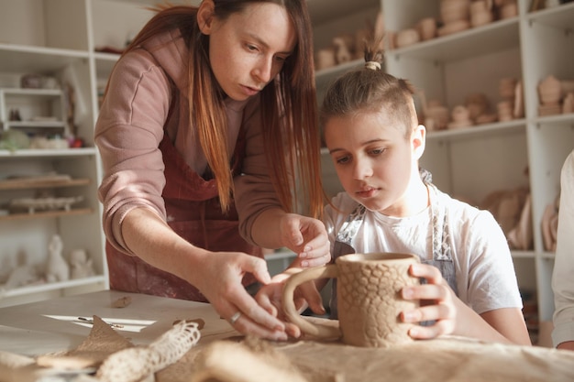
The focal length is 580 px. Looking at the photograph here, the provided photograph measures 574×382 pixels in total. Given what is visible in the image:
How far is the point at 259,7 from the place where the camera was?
1.18 m

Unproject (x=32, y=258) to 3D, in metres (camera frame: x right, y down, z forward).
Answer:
(-1.44, 0.38, 3.30)

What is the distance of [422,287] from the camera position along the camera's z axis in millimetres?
739

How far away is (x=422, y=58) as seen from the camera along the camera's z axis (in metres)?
3.05

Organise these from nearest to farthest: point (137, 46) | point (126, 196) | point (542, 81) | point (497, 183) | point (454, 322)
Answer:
point (454, 322) < point (126, 196) < point (137, 46) < point (542, 81) < point (497, 183)

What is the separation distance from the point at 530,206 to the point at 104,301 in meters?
1.91

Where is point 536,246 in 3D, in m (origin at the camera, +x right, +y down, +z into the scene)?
(1.06, 0.24, 2.47)

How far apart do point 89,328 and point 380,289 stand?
1.88 feet

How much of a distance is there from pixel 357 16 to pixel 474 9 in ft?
3.27

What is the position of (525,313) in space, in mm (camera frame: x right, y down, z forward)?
(1072, 551, 2615)

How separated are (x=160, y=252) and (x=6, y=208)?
2483mm

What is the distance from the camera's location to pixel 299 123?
1.39 meters

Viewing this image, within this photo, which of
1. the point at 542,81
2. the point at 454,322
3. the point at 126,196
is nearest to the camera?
the point at 454,322

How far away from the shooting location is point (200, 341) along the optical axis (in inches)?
33.7

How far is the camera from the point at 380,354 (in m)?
0.70

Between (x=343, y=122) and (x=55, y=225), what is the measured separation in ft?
8.65

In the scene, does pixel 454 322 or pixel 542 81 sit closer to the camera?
pixel 454 322

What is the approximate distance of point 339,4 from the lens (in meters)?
3.37

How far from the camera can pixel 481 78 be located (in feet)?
9.96

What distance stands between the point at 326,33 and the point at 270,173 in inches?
99.3

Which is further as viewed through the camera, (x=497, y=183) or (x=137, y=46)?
(x=497, y=183)

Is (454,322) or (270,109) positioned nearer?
(454,322)

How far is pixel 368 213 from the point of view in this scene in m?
1.40
